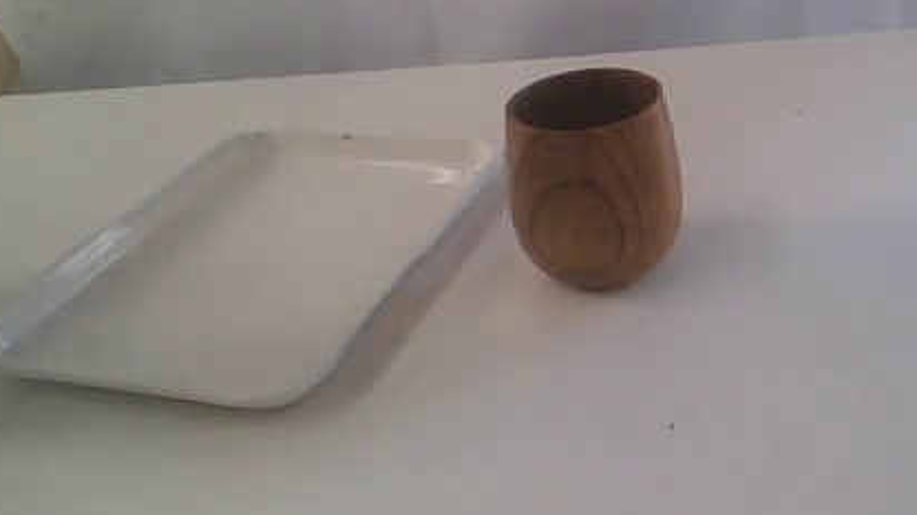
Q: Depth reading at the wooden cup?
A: 44.3 cm.
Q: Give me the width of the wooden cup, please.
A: 7.4 cm.
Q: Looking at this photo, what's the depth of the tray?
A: 54.4 cm.
